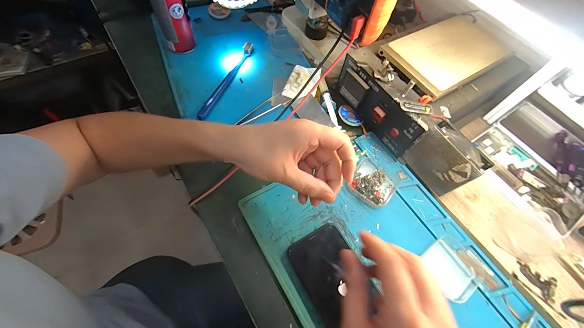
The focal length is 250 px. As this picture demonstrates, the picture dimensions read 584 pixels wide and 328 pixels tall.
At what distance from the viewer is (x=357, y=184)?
35.1 centimetres

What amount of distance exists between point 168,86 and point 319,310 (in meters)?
0.414

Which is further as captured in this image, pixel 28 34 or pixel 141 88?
pixel 28 34

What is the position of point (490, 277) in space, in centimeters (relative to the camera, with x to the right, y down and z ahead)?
(25.4, 14.5, 31.4)

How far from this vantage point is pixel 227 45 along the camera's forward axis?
485mm

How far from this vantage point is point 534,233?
0.341 m

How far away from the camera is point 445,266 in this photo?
313 mm

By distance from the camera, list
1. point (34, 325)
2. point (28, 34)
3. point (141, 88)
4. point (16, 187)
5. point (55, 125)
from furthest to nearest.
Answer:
1. point (28, 34)
2. point (141, 88)
3. point (55, 125)
4. point (16, 187)
5. point (34, 325)

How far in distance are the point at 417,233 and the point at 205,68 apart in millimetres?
439

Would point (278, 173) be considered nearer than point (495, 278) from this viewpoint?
Yes

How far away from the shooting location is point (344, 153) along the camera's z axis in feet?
0.807

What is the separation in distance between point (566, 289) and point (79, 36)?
4.008ft

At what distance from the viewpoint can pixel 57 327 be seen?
19.9cm

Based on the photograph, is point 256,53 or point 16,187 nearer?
point 16,187

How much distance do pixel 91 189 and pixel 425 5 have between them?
1338mm

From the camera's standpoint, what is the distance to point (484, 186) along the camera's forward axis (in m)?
0.379

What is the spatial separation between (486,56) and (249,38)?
1.311ft

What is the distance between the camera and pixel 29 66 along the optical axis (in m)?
0.701

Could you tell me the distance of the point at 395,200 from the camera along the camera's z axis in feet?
1.160

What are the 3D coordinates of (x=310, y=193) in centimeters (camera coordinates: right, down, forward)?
(1.9, 3.1, 24.9)

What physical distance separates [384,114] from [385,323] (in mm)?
276

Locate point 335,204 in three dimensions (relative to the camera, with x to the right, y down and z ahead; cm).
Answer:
(6.1, 5.7, 34.5)

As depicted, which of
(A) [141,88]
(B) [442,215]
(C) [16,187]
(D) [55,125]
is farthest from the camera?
(A) [141,88]
